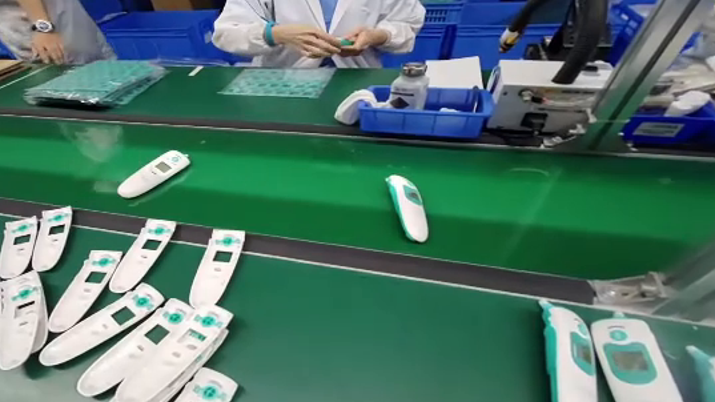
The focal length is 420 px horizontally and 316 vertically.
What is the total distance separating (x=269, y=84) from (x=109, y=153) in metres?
1.159

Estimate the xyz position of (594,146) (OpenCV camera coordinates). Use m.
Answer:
(0.348, -0.112, 0.730)

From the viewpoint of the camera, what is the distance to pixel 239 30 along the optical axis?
3.255 ft

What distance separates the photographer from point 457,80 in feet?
2.857

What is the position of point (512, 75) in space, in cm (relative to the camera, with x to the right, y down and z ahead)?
(23.9, -27.1, 73.6)

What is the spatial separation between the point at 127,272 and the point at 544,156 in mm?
700

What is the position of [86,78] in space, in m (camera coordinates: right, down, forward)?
(-0.651, -0.396, 0.885)

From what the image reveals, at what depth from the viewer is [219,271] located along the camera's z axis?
0.482 meters

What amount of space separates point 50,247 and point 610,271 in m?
1.062

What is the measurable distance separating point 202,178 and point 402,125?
492mm

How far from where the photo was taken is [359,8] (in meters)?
1.085

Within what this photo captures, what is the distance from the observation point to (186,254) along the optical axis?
19.72 inches

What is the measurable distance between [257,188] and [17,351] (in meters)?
0.598

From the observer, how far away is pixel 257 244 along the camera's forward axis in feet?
1.697

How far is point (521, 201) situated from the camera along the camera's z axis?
0.882 m

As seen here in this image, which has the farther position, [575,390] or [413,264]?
[413,264]

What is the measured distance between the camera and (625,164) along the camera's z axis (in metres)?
0.790

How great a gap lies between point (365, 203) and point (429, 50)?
1318 mm

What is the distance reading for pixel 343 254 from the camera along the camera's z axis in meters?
0.501
